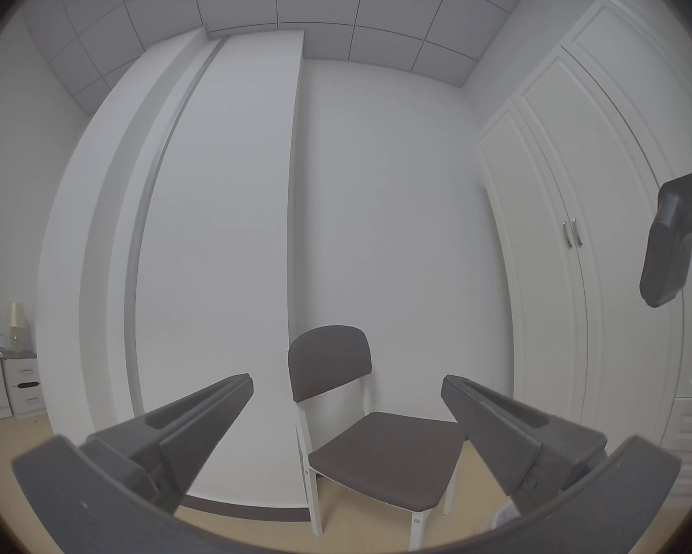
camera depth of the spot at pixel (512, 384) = 41.0 in
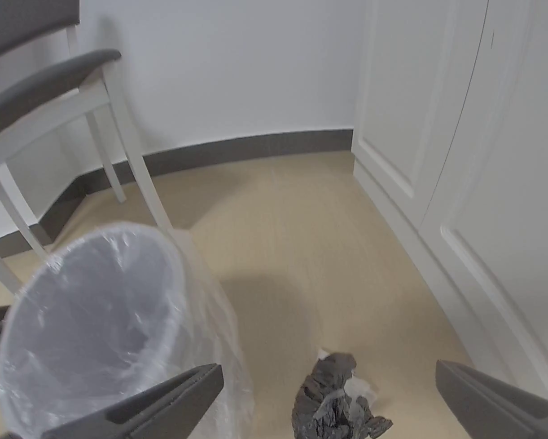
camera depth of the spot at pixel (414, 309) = 14.2 in
